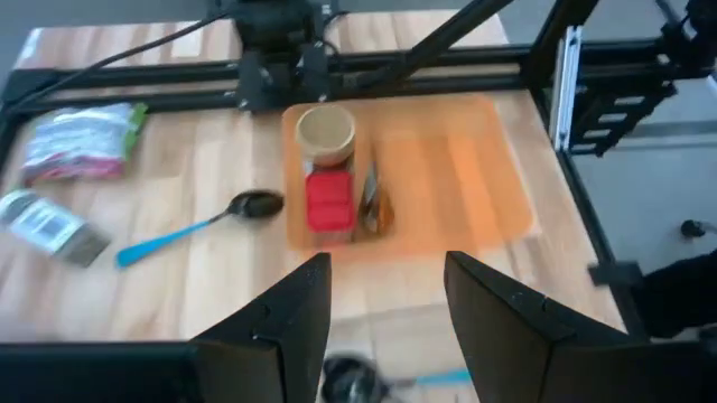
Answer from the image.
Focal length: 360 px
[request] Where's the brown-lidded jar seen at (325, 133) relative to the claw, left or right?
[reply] Left.
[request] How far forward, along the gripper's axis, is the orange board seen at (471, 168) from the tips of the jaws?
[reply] 14.4 in.
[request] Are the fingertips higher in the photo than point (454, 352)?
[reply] Yes.
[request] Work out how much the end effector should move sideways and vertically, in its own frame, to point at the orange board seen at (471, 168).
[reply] Right: 5.2 in, then down: 2.4 in.
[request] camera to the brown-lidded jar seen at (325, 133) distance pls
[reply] 14.2 in.
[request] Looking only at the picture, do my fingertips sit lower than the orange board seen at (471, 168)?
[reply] Yes.
